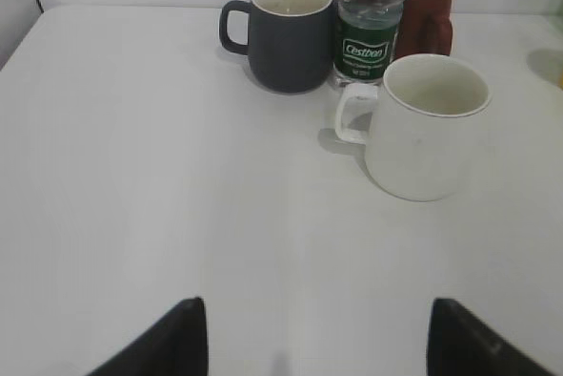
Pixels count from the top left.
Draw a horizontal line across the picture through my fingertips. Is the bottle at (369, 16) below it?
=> No
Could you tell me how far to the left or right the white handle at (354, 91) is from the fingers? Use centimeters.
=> Right by 3.6 cm
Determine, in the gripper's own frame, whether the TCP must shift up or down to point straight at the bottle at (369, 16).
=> Up
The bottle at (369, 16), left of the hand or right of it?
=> Right
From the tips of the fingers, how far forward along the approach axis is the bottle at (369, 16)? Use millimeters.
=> 350 mm
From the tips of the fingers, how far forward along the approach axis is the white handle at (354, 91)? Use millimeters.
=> 287 mm
